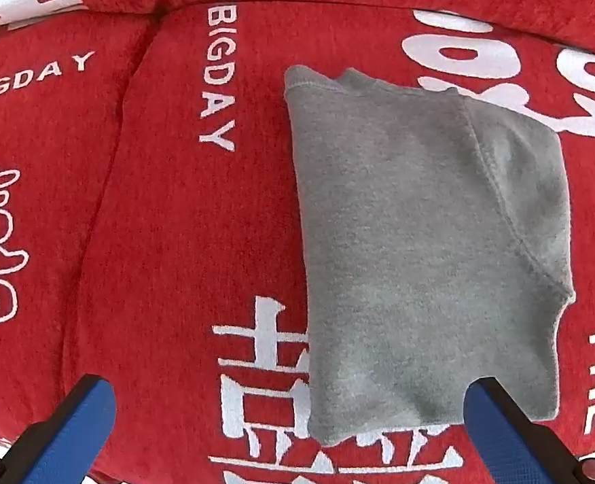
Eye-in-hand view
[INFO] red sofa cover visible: Y.
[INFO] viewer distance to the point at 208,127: 38 centimetres.
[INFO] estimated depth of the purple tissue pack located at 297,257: No purple tissue pack in this image.
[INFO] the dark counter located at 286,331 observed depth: Dark counter not found.
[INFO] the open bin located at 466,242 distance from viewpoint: Open bin not found.
